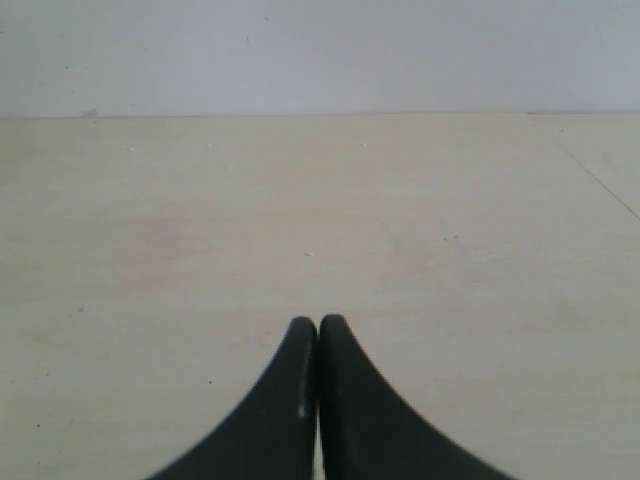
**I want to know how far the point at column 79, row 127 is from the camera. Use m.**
Its depth is about 0.636 metres.

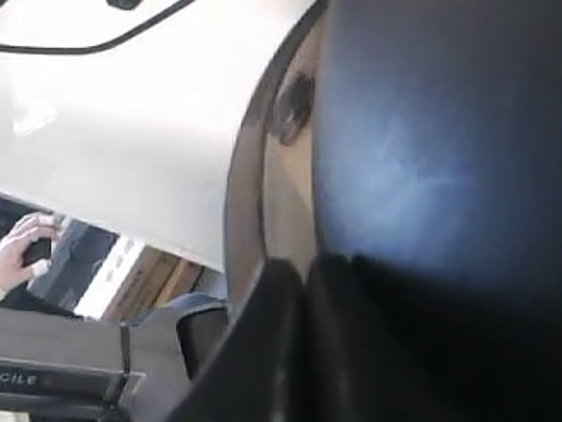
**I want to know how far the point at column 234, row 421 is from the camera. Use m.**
Its depth is about 0.081 metres.

